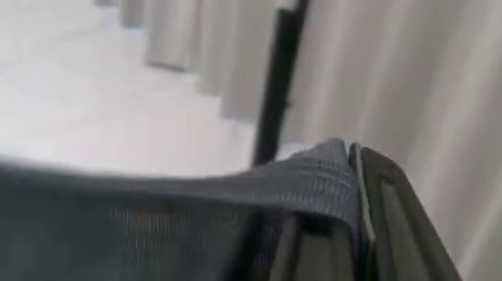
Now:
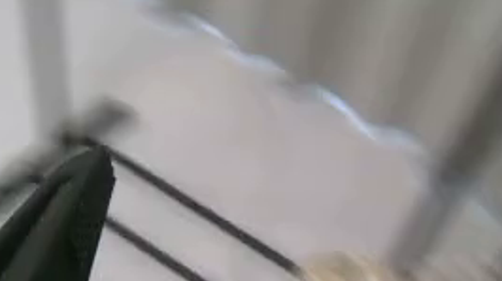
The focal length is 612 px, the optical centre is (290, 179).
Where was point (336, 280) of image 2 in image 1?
out of view
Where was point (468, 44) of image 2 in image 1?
out of view
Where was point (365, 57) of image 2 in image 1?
out of view
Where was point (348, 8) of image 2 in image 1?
out of view
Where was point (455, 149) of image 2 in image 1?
out of view
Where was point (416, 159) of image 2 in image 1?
out of view
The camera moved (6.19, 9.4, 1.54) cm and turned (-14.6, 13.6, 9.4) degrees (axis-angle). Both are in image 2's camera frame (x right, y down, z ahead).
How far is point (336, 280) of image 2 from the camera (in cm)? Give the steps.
Same point in image 1: out of view, so can't triangulate
Estimated depth ≈ 63.9 cm
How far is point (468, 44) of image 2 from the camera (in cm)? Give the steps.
Same point in image 1: out of view, so can't triangulate
Estimated depth ≈ 129.4 cm
